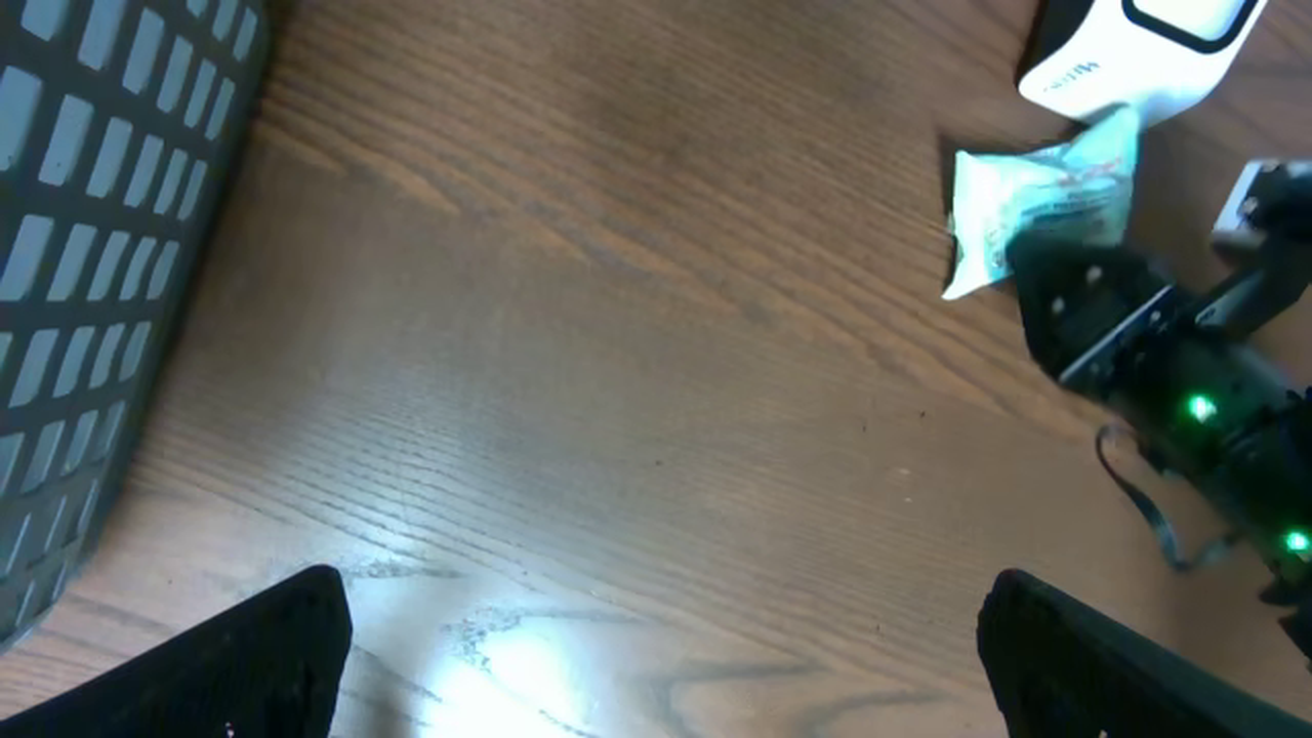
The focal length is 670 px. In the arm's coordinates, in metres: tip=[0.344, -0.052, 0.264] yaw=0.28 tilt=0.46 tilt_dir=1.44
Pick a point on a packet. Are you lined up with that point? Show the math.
Packet: at (1036, 206)
Going straight down, the gripper lands at: (558, 411)
Gap right in the image: about 0.274 m
Gap up in the image: about 0.121 m
Image right, in the arm's axes = (cos(yaw), sin(yaw)) = (cos(0.28), sin(0.28)) = (0.961, 0.276)
Image up, in the arm's axes = (-sin(yaw), cos(yaw)) = (-0.276, 0.961)
Move = gap right * image right + gap up * image up = 0.274 * (0.961, 0.276) + 0.121 * (-0.276, 0.961) = (0.230, 0.192) m
Goal = tip + move = (0.344, -0.052) + (0.230, 0.192) = (0.574, 0.140) m
Length of the move = sqrt(0.230^2 + 0.192^2) = 0.300 m
Lined up (within 0.02 m)? 0.300 >= 0.02, so no
